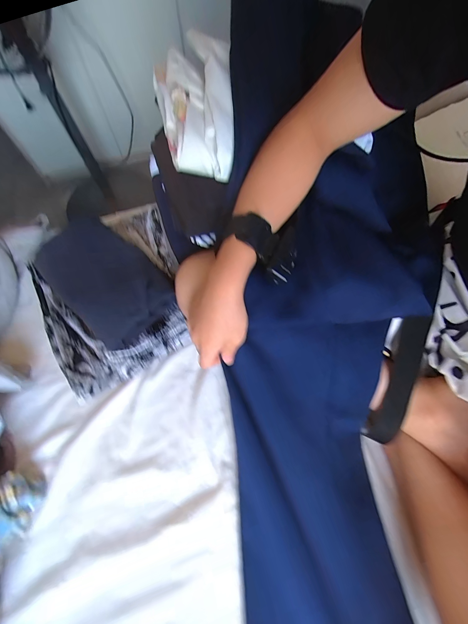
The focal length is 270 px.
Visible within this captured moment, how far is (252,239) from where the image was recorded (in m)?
0.304

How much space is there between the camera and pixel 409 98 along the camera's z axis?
0.247 metres

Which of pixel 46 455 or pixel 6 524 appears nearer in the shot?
pixel 6 524

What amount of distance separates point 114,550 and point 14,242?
0.536 m

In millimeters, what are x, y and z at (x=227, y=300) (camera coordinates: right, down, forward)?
(-7, -13, 305)

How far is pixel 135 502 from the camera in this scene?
36.7 centimetres

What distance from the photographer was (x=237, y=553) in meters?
0.348

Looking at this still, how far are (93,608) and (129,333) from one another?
338mm

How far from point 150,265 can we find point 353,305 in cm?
33.0

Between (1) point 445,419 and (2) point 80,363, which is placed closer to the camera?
(1) point 445,419

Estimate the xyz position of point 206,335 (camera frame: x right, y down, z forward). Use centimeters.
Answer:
(-3.2, 2.8, 31.2)

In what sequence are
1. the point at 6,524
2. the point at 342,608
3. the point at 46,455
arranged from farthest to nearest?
the point at 46,455, the point at 6,524, the point at 342,608

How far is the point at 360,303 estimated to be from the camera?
317 mm

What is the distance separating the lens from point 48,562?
13.36 inches

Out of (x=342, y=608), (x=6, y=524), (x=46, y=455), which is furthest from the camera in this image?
(x=46, y=455)

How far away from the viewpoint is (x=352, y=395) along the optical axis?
1.159 ft

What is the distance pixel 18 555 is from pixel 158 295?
38.0cm

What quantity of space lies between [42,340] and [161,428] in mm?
261

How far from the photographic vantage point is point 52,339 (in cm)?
45.8

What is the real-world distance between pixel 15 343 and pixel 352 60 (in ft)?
1.988

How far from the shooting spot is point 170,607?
32.7cm

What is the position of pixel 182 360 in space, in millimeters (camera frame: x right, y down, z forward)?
(-85, 80, 445)
